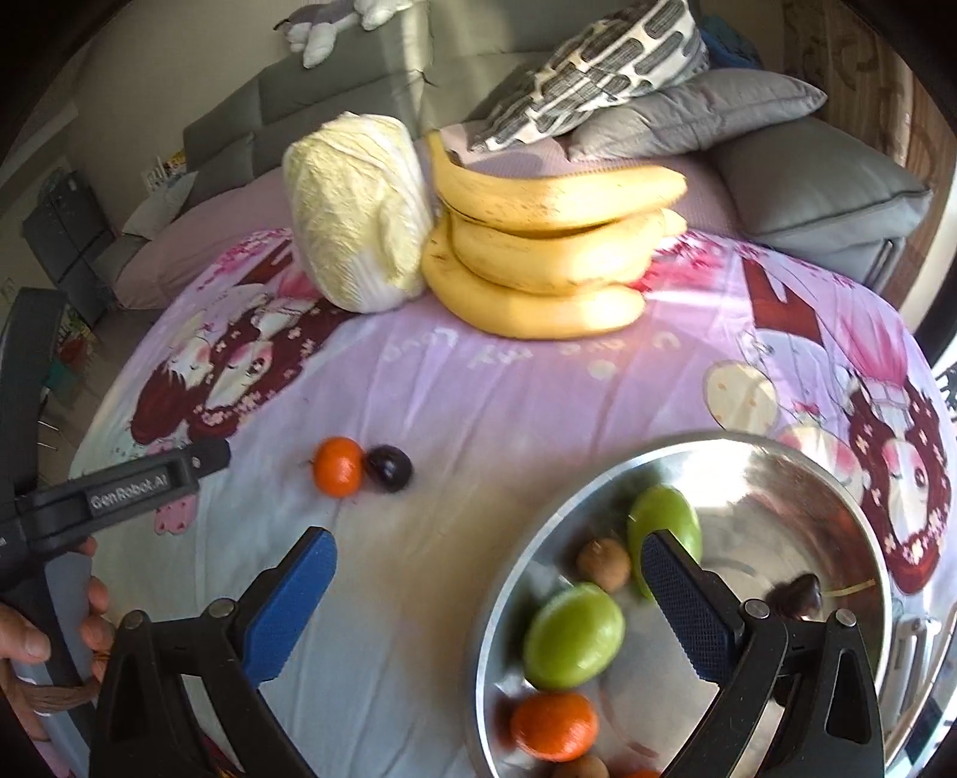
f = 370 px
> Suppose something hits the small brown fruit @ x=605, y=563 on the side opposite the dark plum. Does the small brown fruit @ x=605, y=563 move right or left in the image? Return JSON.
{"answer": "left"}
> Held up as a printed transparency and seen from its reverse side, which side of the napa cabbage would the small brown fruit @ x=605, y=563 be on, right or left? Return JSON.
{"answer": "left"}
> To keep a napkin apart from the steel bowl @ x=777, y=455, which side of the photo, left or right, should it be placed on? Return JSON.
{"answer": "left"}
